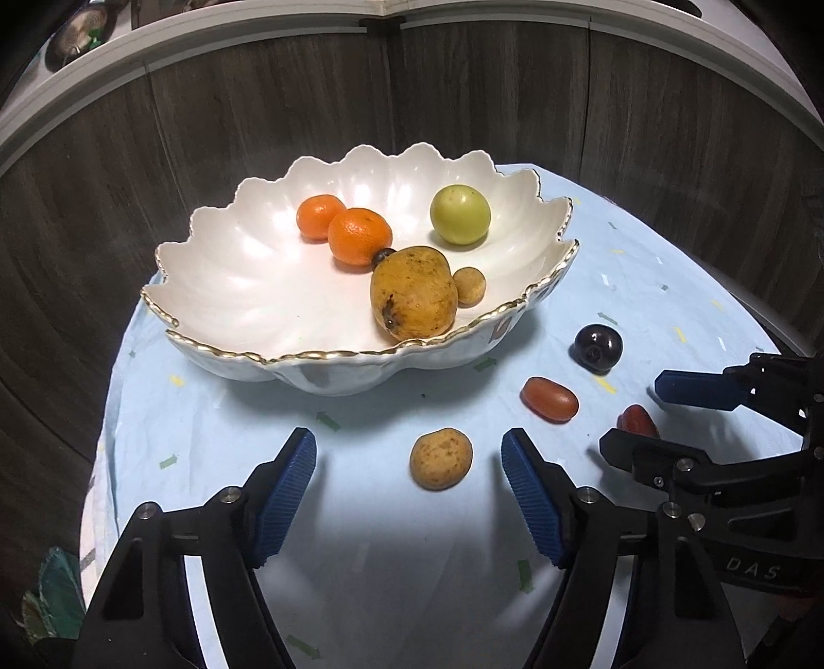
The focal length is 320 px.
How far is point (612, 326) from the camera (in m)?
0.18
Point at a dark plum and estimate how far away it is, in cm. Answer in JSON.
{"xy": [598, 346], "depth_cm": 15.2}
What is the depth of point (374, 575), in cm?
10.3
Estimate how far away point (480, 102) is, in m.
0.41
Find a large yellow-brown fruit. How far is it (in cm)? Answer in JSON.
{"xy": [415, 294], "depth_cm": 15.2}
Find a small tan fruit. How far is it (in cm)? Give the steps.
Position in the image: (441, 458)
Opposite edges: (409, 471), (472, 449)
Size in pixels = √((472 - 409)² + (471 - 449)²) = 67 px
Actual size ≈ 2.7 cm
Distance = focal length × actual size / size in pixels = 320 × 2.7 / 67 = 12.9 cm
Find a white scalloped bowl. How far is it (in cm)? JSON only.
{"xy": [217, 288], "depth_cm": 19.9}
